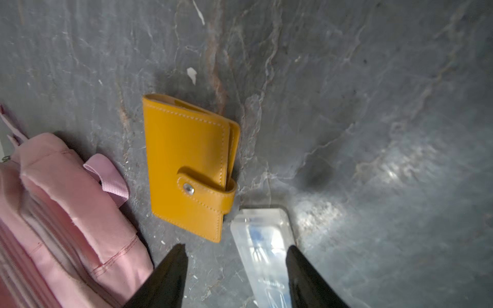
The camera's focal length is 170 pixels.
Do I correct left or right to get aligned with the yellow wallet at column 187, row 165? Tell me briefly.

That's left.

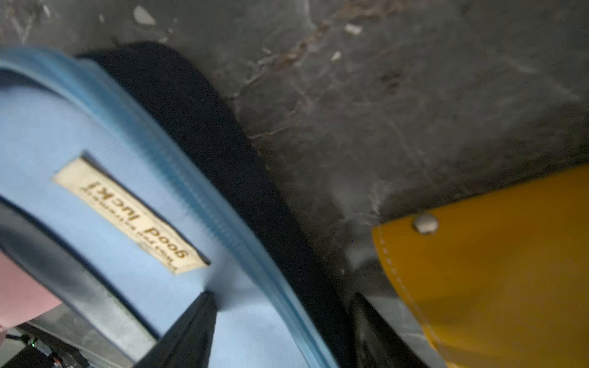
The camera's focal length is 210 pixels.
Do I correct left or right to get aligned with the metal snap? Tell me briefly.

That's right.

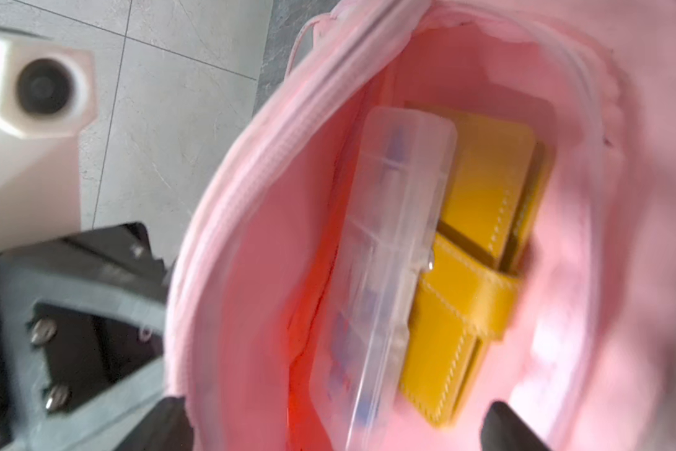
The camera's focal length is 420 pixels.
Do I correct left or right to get aligned with the yellow wallet at column 479, row 245? Tell me briefly.

That's right.

